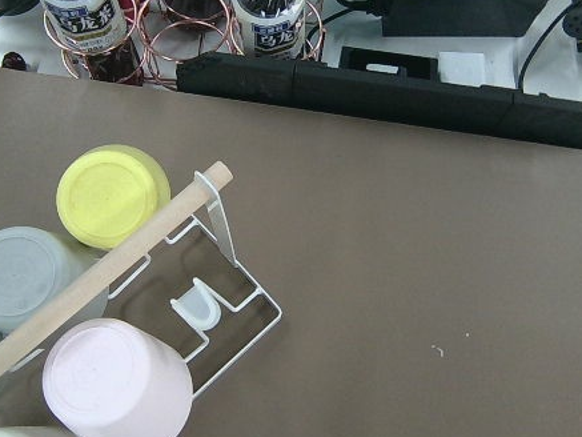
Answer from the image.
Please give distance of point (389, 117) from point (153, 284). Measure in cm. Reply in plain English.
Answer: Point (389, 117) and point (153, 284) sit about 25.1 centimeters from each other.
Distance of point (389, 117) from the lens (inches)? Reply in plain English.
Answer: Measured from the camera, point (389, 117) is 21.9 inches away.
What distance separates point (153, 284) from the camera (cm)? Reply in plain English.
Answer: The distance from the camera to point (153, 284) is 50.4 centimeters.
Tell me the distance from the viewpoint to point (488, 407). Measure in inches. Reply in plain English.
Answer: The camera is separated from point (488, 407) by 19.0 inches.
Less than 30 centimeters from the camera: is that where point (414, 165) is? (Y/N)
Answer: N
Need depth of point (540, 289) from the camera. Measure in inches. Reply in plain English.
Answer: Looking through the camera, point (540, 289) is about 20.2 inches away.
